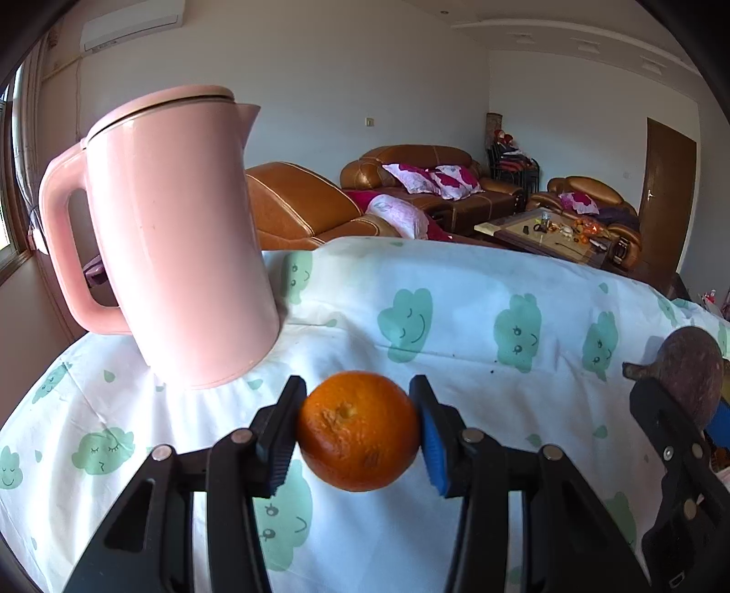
How far into the scene is the orange at 357,430, counting from the camera, in cm?
roughly 8.3 centimeters
Camera distance of the pink kettle at 182,237, in cm?
roughly 14.3 centimeters
Can you tell how much farther the camera is from the spot at 572,210 than from the spot at 128,363, in cm?
roughly 215.0 centimeters
Please tell me the depth of the spot at 401,545 as seen from the camera. Report lengths in cm.
roughly 10.1 centimeters
how far away is the spot at 296,434 from the camera in this shot
Report lengths in cm.
roughly 9.0 centimeters
Looking at this photo, would you say the spot at 285,423 is nearer to the camera than the spot at 504,386? (Y/N)
Y
From where this photo was taken, how far away is the spot at 245,422, in cm?
roughly 16.7 centimeters
